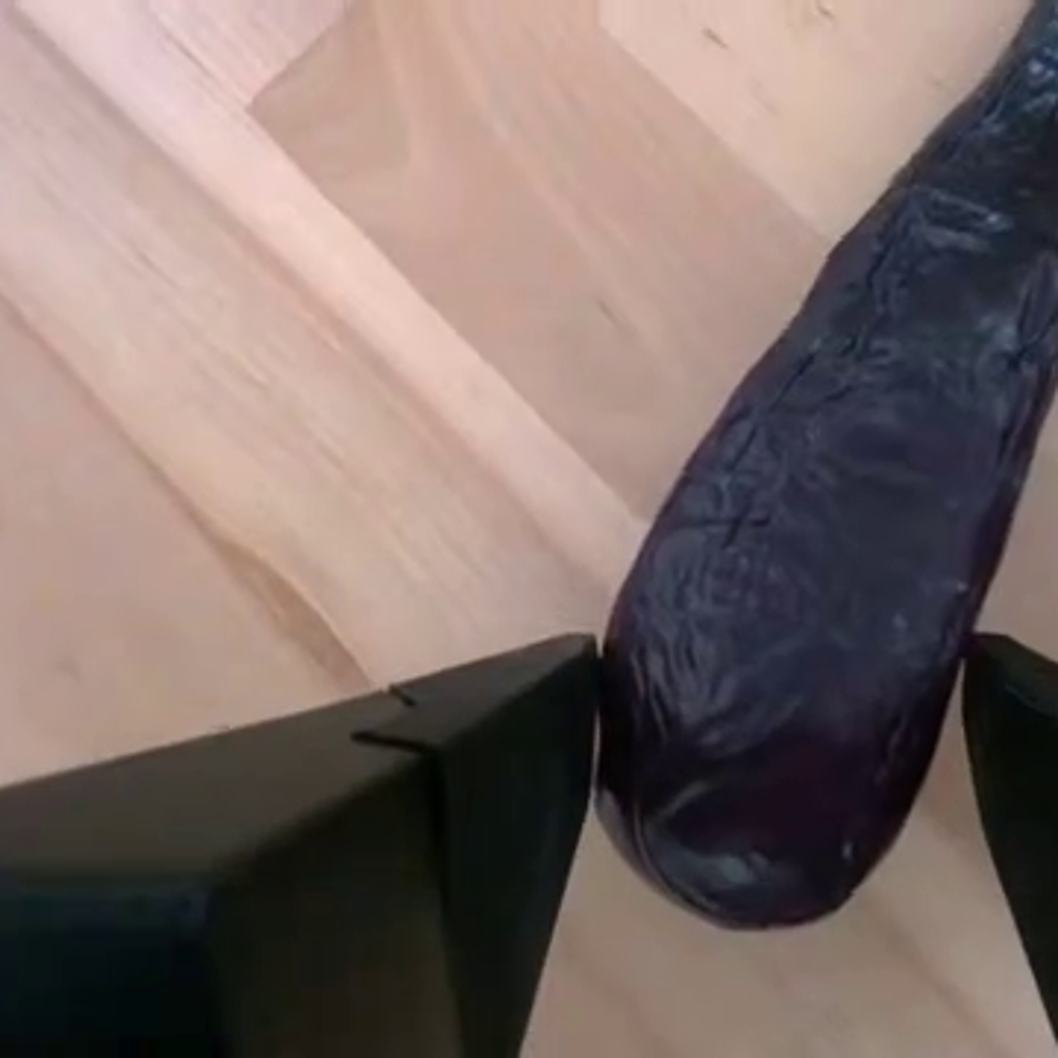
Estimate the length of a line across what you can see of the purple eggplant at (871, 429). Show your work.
Physical size ≈ 3.3 cm
Edge pixels: (745, 379), (1021, 488)
Size in pixels = √((1021 − 745)² + (488 − 379)²) = 297 px
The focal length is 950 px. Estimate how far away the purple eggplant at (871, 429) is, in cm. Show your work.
Distance from the camera = focal length × physical size / size in pixels = 950 × 3.3 / 297 = 10.6 cm
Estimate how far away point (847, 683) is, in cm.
9.7
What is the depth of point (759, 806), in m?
0.095
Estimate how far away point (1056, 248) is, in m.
0.109
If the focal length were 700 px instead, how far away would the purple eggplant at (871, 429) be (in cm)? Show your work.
Distance from the camera = focal length × physical size / size in pixels = 700 × 3.3 / 297 = 7.8 cm
